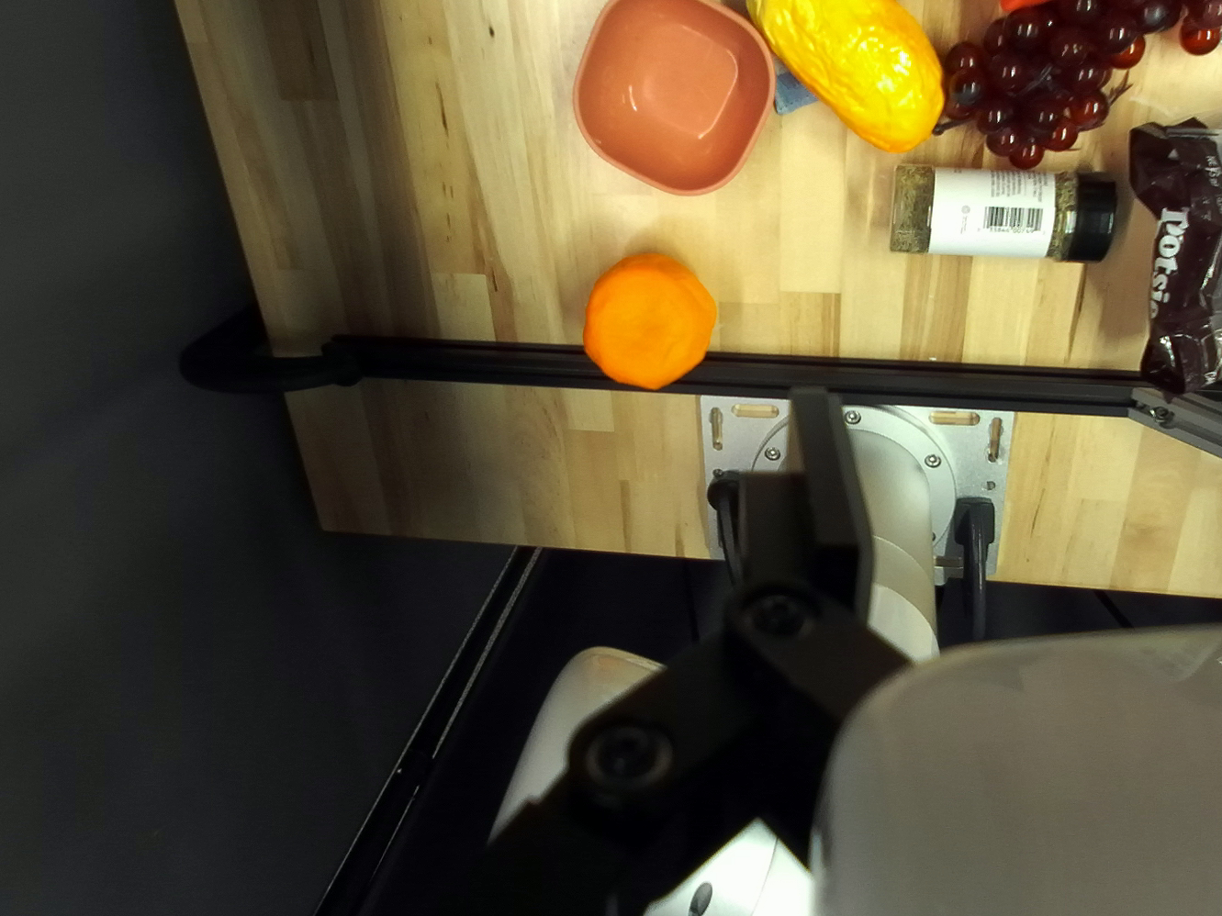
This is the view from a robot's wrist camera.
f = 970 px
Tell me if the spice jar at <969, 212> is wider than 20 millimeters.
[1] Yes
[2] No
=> 1
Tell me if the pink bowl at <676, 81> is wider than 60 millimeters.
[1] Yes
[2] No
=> 1
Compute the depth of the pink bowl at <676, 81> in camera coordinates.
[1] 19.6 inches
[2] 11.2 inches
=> 1
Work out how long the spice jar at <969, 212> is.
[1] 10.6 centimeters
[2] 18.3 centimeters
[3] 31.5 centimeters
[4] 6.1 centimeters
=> 1
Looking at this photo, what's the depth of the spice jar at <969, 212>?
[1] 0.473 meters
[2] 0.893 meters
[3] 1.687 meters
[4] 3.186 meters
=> 1
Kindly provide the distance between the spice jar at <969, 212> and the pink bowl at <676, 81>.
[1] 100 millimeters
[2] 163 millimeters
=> 2
